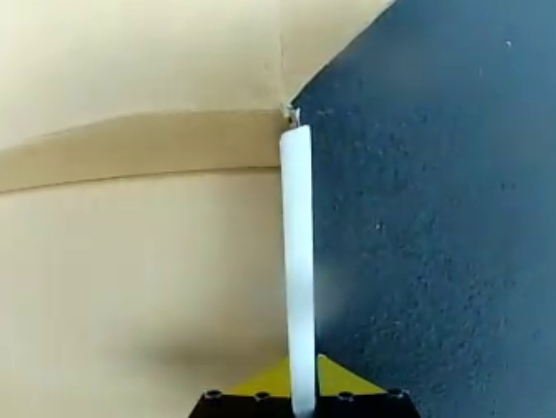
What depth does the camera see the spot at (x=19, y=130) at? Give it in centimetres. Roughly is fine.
approx. 11 cm
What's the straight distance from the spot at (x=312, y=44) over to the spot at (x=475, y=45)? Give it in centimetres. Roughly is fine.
approx. 6 cm
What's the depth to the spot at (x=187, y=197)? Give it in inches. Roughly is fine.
approx. 4 in
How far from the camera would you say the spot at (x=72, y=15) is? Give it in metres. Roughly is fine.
approx. 0.11 m
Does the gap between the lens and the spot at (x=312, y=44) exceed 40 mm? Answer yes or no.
yes
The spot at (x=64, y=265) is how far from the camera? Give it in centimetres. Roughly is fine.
approx. 11 cm
